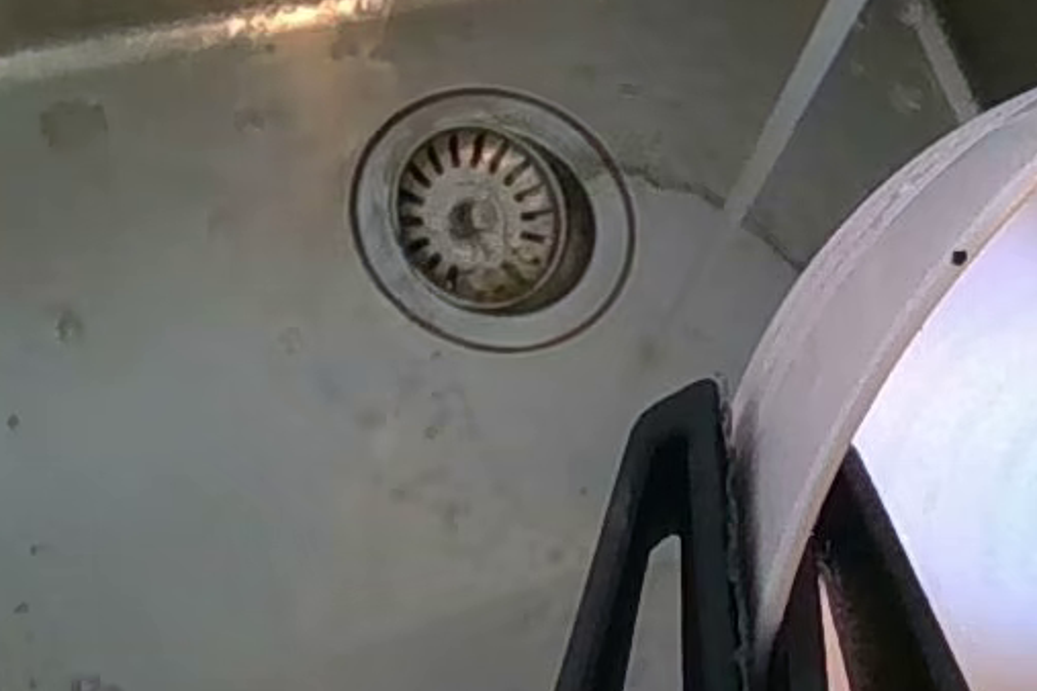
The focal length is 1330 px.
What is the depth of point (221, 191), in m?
0.511
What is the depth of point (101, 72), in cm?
50.8
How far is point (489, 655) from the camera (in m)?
0.498
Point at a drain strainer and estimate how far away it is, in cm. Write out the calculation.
Position in the image: (489, 205)
Endpoints: (354, 220), (628, 220)
Span in pixels = 628 - 354 = 274 px
Physical span ~ 11.4 cm
Distance = focal length * physical span / span in pixels = 1330 * 11.4 / 274 = 55.3 cm
